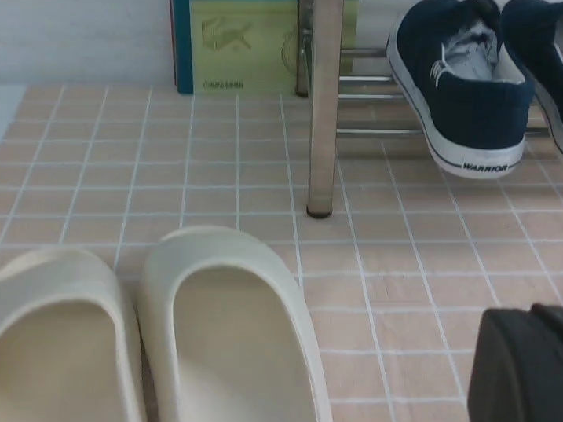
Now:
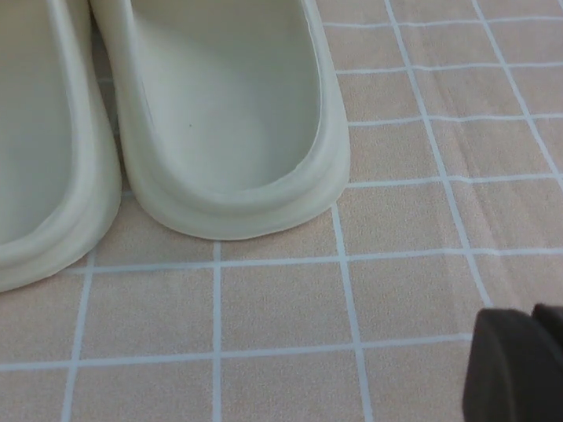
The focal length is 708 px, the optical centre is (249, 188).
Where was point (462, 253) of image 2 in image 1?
out of view
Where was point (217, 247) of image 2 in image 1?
out of view
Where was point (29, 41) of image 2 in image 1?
[95, 378]
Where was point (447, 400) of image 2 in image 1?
out of view
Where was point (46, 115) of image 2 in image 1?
out of view
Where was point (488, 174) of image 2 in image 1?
out of view
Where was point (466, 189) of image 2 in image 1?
out of view
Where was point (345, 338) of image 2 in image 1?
out of view
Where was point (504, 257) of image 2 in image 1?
out of view
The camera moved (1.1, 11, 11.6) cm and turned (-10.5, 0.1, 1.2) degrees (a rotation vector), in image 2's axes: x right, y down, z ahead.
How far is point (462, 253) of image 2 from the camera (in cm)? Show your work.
In image 1: out of view, so can't triangulate
Depth by eye ≈ 27.4 cm
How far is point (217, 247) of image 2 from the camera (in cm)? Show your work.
In image 1: out of view, so can't triangulate
Depth by eye ≈ 27.9 cm
